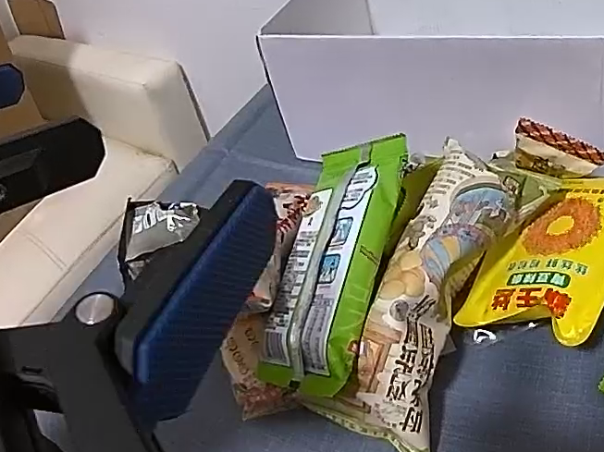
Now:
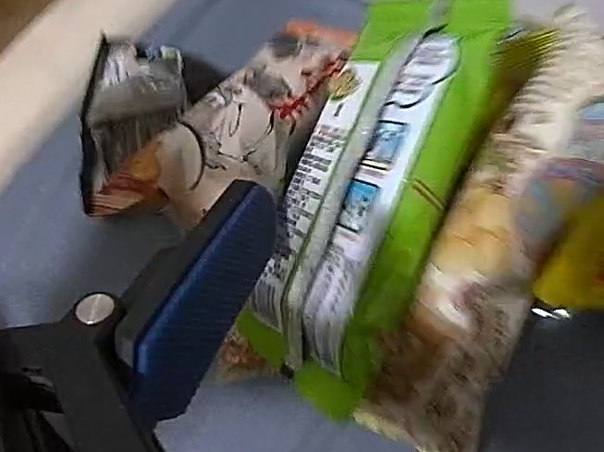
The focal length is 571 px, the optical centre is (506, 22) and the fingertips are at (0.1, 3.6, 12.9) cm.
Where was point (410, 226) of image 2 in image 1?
[360, 274]
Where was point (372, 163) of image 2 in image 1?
[334, 244]
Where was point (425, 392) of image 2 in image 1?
[385, 381]
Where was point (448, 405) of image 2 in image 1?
[401, 389]
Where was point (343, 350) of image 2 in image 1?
[328, 356]
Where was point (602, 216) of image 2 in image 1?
[493, 268]
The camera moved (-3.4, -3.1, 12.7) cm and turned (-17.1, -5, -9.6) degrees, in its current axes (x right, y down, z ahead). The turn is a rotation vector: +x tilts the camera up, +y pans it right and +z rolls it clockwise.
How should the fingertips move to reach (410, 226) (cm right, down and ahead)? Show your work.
Match in image 1: (360, 274)
Lens distortion: too large to triangulate
Depth by eye ≈ 16.9 cm
Right of the camera ≈ -3.0 cm
Down from the camera ≈ 6.4 cm
Offset = (right, down, depth) - fingertips = (-3.0, 6.4, 16.9) - (0.1, 3.6, 12.9) = (-3.1, 2.8, 4.0) cm
Would the fingertips close on that exact spot? no
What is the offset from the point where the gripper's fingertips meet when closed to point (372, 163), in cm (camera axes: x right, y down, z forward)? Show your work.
Match in image 1: (334, 244)
Lens distortion: too large to triangulate
Depth by eye ≈ 17.9 cm
Right of the camera ≈ -4.4 cm
Down from the camera ≈ 4.6 cm
Offset = (right, down, depth) - fingertips = (-4.4, 4.6, 17.9) - (0.1, 3.6, 12.9) = (-4.5, 1.0, 5.0) cm
Would the fingertips close on that exact spot? no
